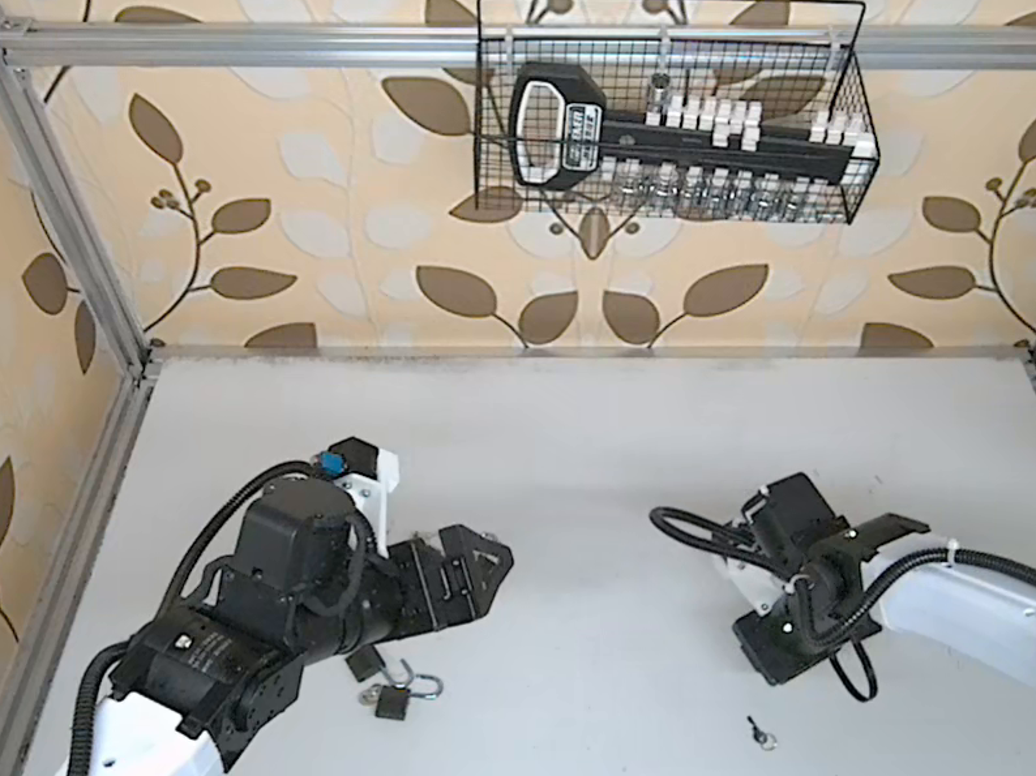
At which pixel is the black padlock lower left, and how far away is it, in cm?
(392, 703), 92.5 cm
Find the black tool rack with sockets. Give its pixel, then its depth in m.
(697, 154), 0.845 m
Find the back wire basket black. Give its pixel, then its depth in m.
(590, 108), 0.840 m
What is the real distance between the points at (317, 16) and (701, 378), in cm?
60.2
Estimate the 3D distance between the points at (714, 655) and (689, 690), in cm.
4.5
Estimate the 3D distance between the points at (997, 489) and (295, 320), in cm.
87.2
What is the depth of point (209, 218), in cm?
112.1
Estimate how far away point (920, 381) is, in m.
1.222
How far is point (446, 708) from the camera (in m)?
0.936
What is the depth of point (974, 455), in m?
1.142
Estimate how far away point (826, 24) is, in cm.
93.0
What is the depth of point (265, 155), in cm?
105.2
